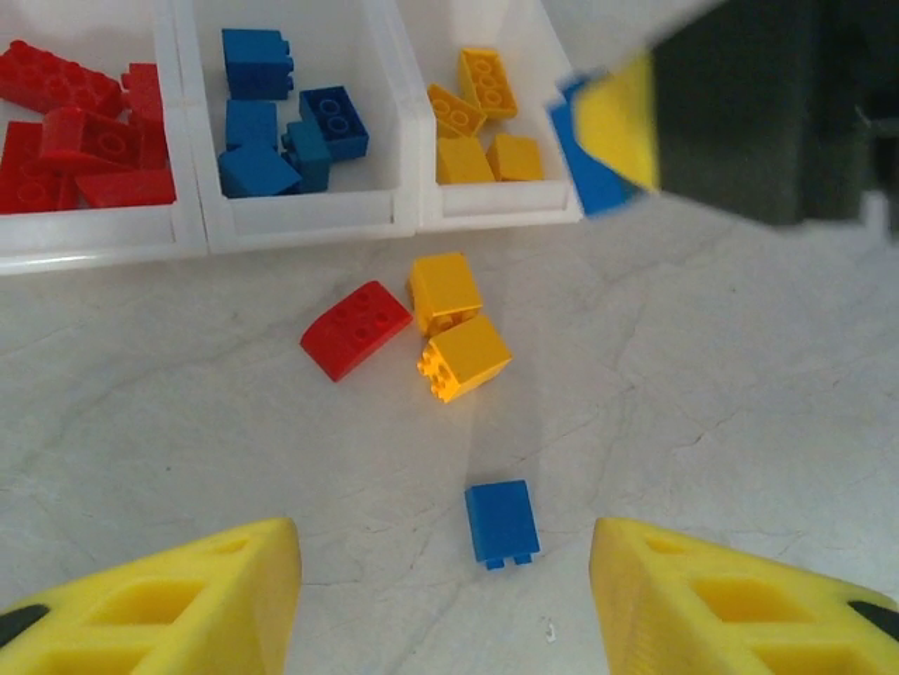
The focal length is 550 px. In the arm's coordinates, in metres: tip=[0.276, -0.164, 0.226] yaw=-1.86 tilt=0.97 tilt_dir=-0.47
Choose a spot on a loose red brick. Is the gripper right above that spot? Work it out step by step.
Loose red brick: pixel (356, 331)
Going straight down, the gripper lands at: (335, 605)
Gap right in the picture ≈ -0.002 m
Gap up in the picture ≈ 0.138 m
Picture right, in the arm's axes = (cos(yaw), sin(yaw)) = (cos(-1.86), sin(-1.86)) = (-0.285, -0.958)
Picture up, in the arm's axes = (-sin(yaw), cos(yaw)) = (0.958, -0.285)
Move = gap right × picture right + gap up × picture up = -0.002 × (-0.285, -0.958) + 0.138 × (0.958, -0.285) = (0.133, -0.037) m
Goal = tip + move = (0.276, -0.164) + (0.133, -0.037) = (0.409, -0.201) m
Length of the move = √(0.133² + (-0.037)²) = 0.138 m
Lined up (within 0.02 m)? 0.138 ≥ 0.02, so no
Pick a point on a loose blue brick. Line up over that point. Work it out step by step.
Loose blue brick: pixel (503, 523)
Going straight down, the gripper lands at: (335, 605)
Gap right in the picture ≈ 0.083 m
Gap up in the picture ≈ 0.039 m
Picture right, in the arm's axes = (cos(yaw), sin(yaw)) = (cos(-1.86), sin(-1.86)) = (-0.285, -0.958)
Picture up, in the arm's axes = (-sin(yaw), cos(yaw)) = (0.958, -0.285)
Move = gap right × picture right + gap up × picture up = 0.083 × (-0.285, -0.958) + 0.039 × (0.958, -0.285) = (0.014, -0.091) m
Goal = tip + move = (0.276, -0.164) + (0.014, -0.091) = (0.290, -0.255) m
Length of the move = √(0.014² + (-0.091)²) = 0.092 m
Lined up before moving (within 0.02 m)? 0.092 ≥ 0.02, so no
